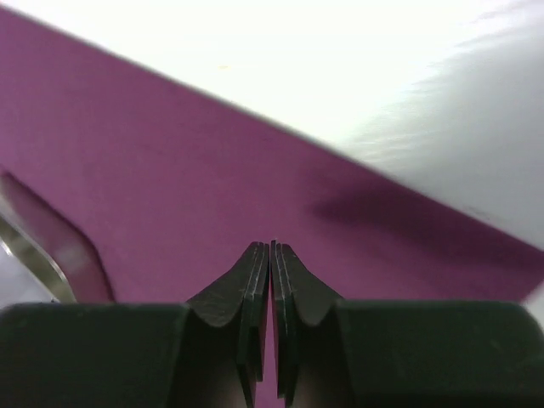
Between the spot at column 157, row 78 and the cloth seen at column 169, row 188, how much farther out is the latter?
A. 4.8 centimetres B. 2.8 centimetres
A.
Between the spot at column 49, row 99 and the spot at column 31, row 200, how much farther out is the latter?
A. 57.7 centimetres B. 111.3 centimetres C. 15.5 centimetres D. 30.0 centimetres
C.
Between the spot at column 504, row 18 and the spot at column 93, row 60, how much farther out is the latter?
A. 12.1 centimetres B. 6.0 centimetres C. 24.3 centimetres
A.
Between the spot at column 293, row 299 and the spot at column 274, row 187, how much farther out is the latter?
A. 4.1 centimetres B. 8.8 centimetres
B.
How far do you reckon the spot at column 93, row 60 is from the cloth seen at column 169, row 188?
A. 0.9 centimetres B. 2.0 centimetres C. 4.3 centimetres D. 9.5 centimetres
D.
